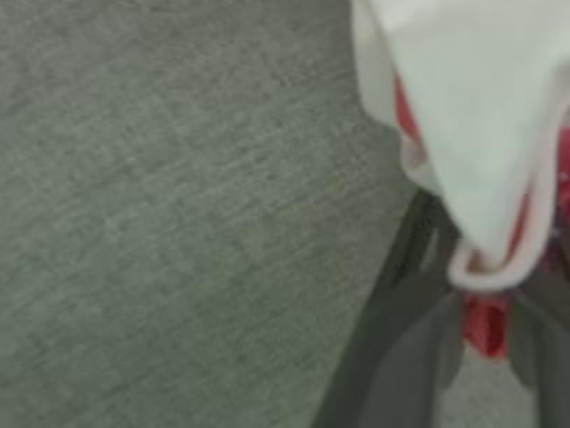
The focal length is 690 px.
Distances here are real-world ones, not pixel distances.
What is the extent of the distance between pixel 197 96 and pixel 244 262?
27mm

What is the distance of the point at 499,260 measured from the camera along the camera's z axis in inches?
3.29

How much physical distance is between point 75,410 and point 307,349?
1.49 inches

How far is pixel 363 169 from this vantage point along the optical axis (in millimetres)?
106

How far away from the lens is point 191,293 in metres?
0.115

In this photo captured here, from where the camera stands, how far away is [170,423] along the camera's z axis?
122mm

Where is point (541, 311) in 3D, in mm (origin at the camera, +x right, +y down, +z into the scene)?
(29, 11, 74)

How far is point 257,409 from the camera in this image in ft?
0.395

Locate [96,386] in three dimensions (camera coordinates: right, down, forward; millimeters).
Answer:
(-29, 27, 121)

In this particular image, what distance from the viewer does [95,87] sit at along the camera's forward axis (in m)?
0.106

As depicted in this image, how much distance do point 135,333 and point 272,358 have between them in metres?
0.021

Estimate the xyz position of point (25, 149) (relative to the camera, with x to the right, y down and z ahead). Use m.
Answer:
(-0.037, -0.010, 0.110)

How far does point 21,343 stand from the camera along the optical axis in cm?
12.0

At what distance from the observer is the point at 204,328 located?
11.6 centimetres

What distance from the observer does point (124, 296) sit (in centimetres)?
11.6
